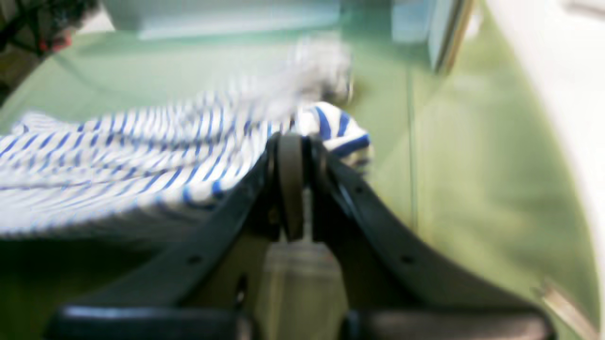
How far away does the spot at (599, 302) sit from the point where this was shot? Tell me briefly.
Answer:
Its depth is about 20.0 centimetres.
Can you tell me whether the spot at (586, 74) or the spot at (150, 28) is closer to the camera? Tell me briefly.
Answer:
I'd say the spot at (586, 74).
Less than 15 centimetres between the lens and the spot at (203, 251)? (yes/no)
Answer:
yes
I'd like the distance from the camera to the spot at (394, 43). Tell me briefly.
Answer:
46.8 centimetres.
distance from camera to the spot at (88, 27)? Tell me briefly.
Answer:
Roughly 77.7 centimetres from the viewpoint.
How far is the spot at (186, 36) from where the picture was taken? Tell me briefly.
Answer:
Close to 63.9 centimetres.
Estimate how far the spot at (599, 302) lies from the spot at (150, 28) in the physical scene. Tell me briefly.
Answer:
That's roughly 95.8 centimetres.
